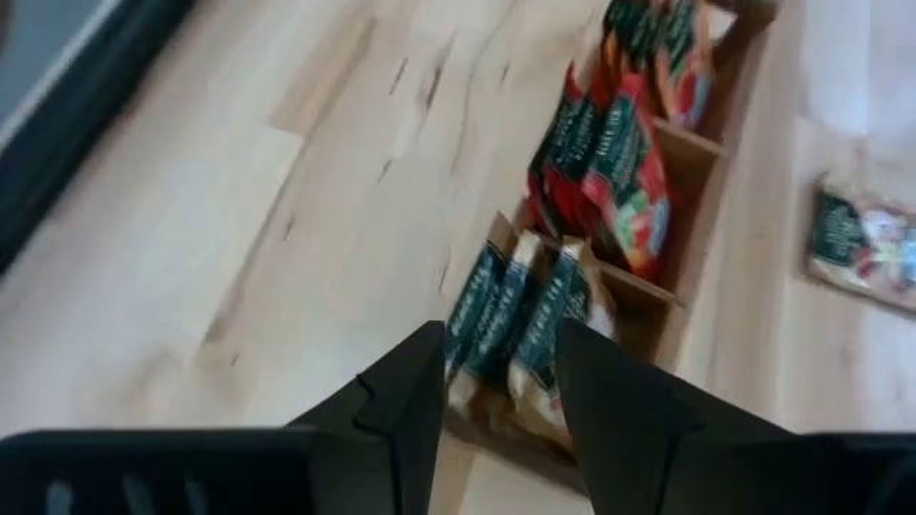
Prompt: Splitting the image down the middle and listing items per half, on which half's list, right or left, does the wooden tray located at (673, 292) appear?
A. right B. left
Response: A.

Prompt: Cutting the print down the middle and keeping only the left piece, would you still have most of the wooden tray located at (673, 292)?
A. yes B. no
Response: B.

